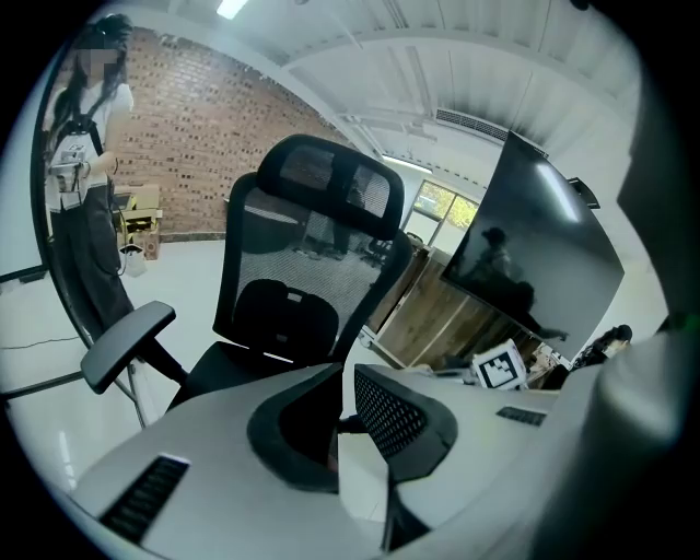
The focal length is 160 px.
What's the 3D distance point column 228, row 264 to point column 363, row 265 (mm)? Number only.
368
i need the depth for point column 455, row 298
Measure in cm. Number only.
106.5
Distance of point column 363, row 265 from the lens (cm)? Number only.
44.0
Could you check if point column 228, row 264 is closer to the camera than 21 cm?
Nope.
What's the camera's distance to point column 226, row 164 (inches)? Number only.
63.5
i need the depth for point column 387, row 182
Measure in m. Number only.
0.343
